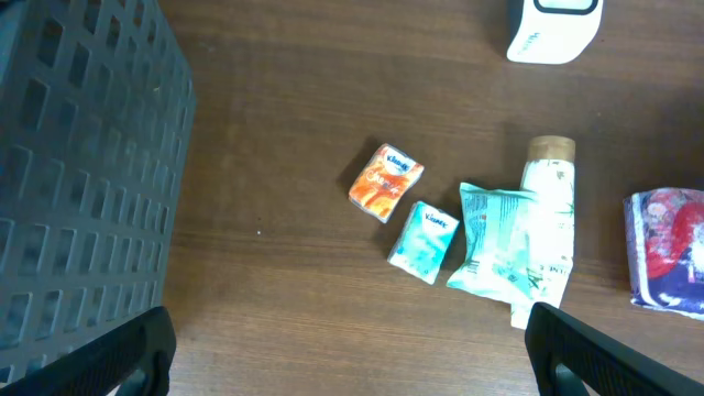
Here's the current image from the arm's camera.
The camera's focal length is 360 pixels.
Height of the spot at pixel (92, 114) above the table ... 19 centimeters
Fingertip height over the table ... 31 centimeters
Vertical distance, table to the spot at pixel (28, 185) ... 22 centimeters
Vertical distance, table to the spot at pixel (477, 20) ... 0 centimeters
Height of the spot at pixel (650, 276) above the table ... 6 centimeters
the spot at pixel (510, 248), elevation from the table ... 4 centimeters
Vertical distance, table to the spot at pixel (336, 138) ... 0 centimeters
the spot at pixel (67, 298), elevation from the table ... 17 centimeters
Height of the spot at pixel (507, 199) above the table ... 4 centimeters
